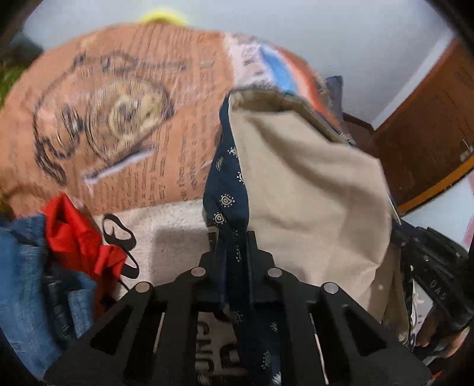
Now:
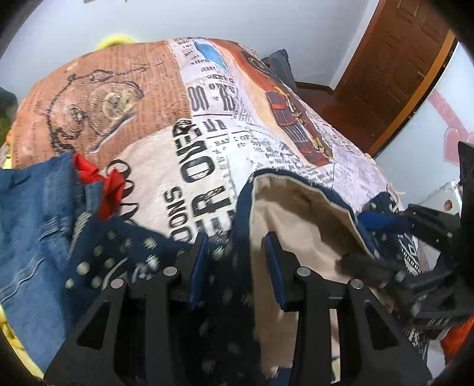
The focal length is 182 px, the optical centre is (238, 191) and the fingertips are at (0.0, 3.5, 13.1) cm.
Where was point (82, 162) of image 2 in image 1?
[67, 210]
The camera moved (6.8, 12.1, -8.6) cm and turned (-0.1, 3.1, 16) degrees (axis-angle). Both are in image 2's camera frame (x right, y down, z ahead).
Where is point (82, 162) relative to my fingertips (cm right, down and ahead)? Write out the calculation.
Same point in image 1: (67, 210)
Lens distortion: too large to triangulate
Depth by eye ≈ 20.6 cm
Right of the camera ≈ -24.5 cm
Down from the camera ≈ -4.4 cm
From the fingertips = (right, down, depth) - fingertips = (-24.5, -4.4, 20.6) - (0.0, 3.5, 13.1) = (-24.5, -7.9, 7.5) cm
If I closed now, would that point be between the fingertips? no
